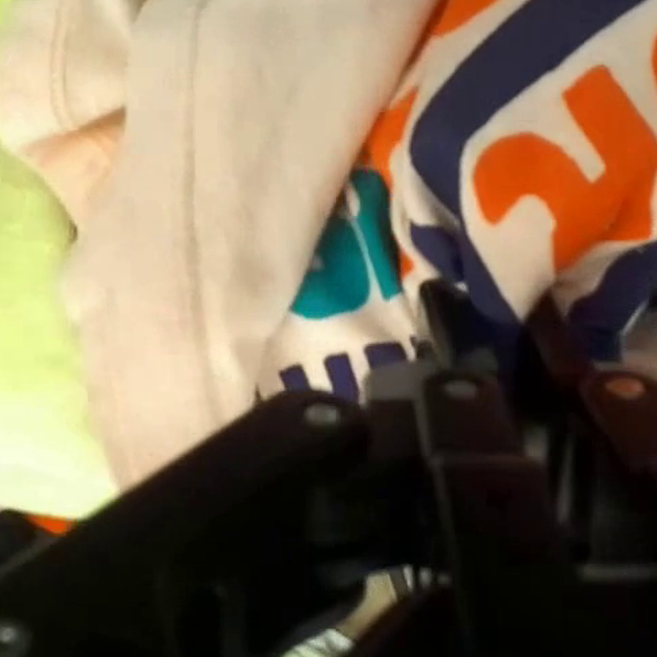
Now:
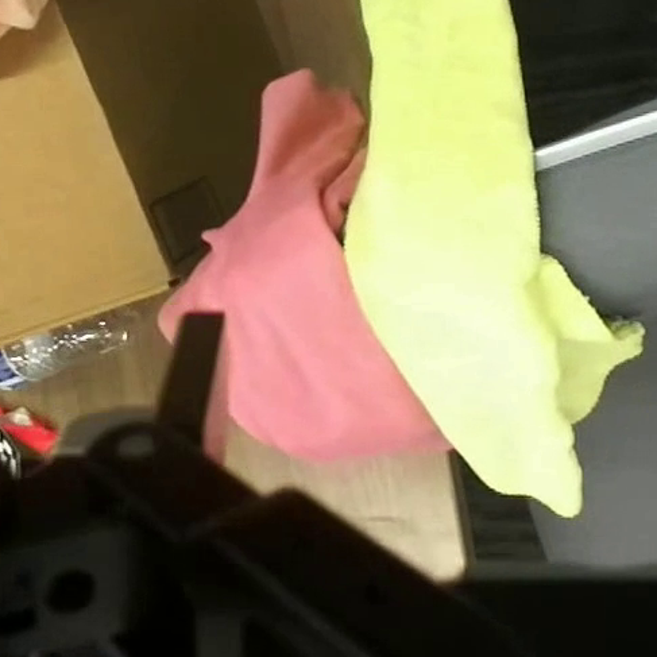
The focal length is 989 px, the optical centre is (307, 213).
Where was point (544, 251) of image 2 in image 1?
hidden
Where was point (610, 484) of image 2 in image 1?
hidden
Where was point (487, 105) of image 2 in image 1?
[10, 167]
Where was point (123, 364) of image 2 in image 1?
out of view
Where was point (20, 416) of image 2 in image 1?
out of view
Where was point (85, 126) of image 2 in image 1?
out of view
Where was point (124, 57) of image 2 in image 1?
out of view
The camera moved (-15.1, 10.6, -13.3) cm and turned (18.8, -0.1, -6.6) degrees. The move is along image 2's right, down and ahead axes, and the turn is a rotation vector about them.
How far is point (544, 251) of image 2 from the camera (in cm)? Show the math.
Match in image 1: hidden, so can't triangulate
Estimated depth: about 38.6 cm
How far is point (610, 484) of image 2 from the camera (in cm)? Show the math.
Match in image 1: hidden, so can't triangulate
Estimated depth: about 92.7 cm
